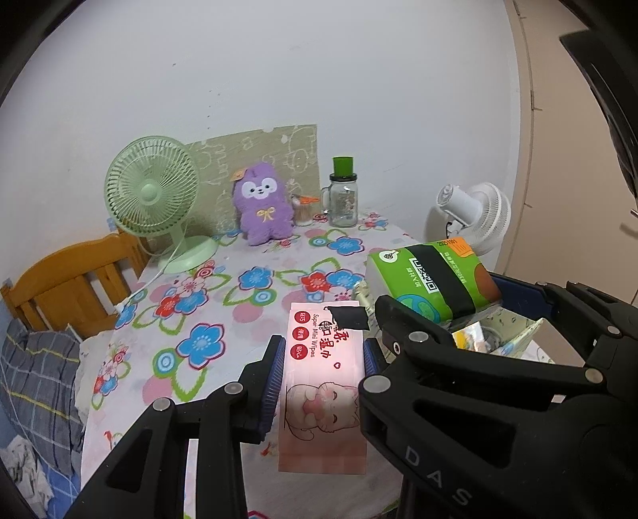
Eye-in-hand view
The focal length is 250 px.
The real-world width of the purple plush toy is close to 5 inches.
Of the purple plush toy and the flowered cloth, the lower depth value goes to the flowered cloth.
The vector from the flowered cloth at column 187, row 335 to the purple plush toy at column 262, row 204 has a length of 14 inches.
